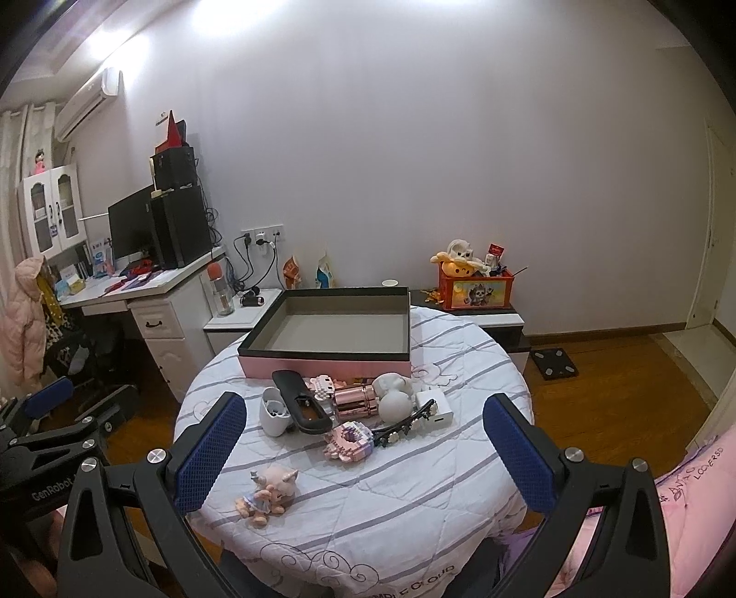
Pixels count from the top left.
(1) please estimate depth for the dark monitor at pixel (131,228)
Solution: about 49.0 inches
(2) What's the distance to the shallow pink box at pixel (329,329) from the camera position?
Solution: about 22.9 inches
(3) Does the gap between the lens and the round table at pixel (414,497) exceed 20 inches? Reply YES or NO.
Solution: NO
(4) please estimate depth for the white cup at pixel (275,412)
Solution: about 14.3 inches
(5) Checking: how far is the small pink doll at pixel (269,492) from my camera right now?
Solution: about 9.5 inches
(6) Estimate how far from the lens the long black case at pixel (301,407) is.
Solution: about 13.5 inches
